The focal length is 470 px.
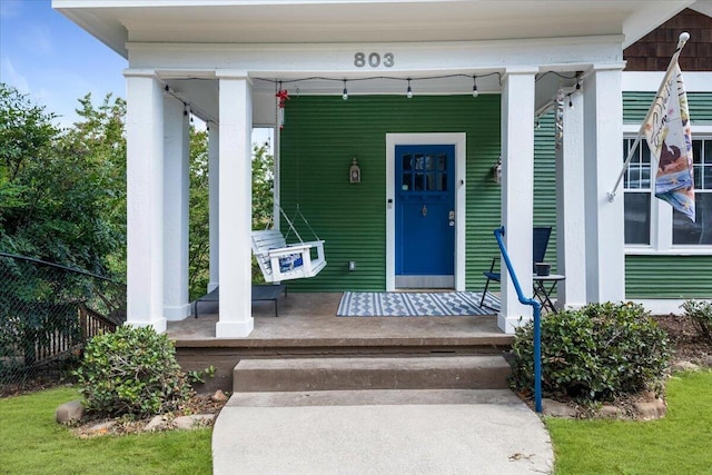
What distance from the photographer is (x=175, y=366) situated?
11.2ft

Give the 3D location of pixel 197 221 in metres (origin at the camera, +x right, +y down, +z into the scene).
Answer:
(-2.90, -0.29, 8.70)

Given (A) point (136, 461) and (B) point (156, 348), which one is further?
(B) point (156, 348)

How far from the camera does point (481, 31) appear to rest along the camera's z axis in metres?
3.79

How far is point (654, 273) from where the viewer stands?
6.16m

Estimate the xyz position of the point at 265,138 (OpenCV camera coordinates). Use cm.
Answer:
(-165, -180, 863)

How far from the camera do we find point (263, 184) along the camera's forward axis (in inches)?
354

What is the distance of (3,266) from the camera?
451cm

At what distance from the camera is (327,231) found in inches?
247

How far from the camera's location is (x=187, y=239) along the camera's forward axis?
183 inches

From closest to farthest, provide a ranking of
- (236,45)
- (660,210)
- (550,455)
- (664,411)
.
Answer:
(550,455)
(664,411)
(236,45)
(660,210)

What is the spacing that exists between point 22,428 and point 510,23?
458 cm

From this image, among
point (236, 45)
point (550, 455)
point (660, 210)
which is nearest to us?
point (550, 455)

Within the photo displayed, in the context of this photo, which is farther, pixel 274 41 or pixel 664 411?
pixel 274 41

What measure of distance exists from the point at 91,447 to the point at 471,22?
3.93 metres

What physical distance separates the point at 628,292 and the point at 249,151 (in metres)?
5.20

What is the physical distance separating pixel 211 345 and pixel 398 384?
1.47m

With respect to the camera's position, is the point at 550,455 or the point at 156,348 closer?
the point at 550,455

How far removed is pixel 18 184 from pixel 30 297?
1247 millimetres

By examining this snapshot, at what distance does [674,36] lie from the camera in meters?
6.04

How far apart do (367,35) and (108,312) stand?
161 inches

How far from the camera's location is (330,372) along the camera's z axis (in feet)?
11.3

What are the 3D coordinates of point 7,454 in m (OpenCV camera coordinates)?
(-2.07, 1.29, 2.82)
